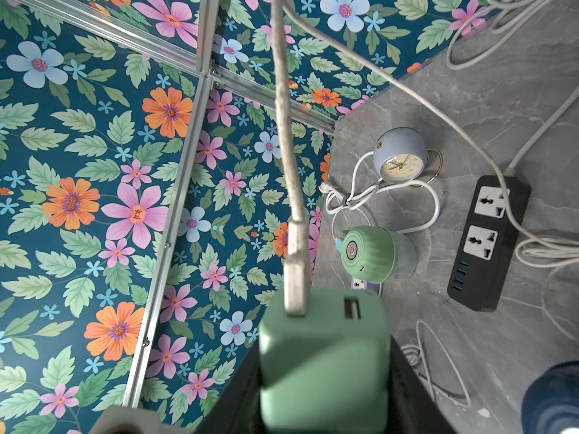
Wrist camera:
Input: What's the camera depth reading for pixel x=113, y=371? I need it in m. Answer in a sentence.
Output: It's 0.621 metres away.
Input: What's the spatial distance between pixel x=551, y=23 and pixel x=113, y=371? I need it in m. Answer in a sentence.
Output: It comes to 0.990 metres.
Input: Which is at a greater distance from the camera, pixel x=98, y=259 or pixel x=266, y=344? Answer in a sentence.
Output: Pixel x=98, y=259 sits farther back.
Input: What is the depth value of pixel x=551, y=23? I need it in m. Tell me briefly.
Output: About 0.264 metres.
Input: Are the camera and pixel x=426, y=301 separated by more than 0.2 metres?
Output: yes
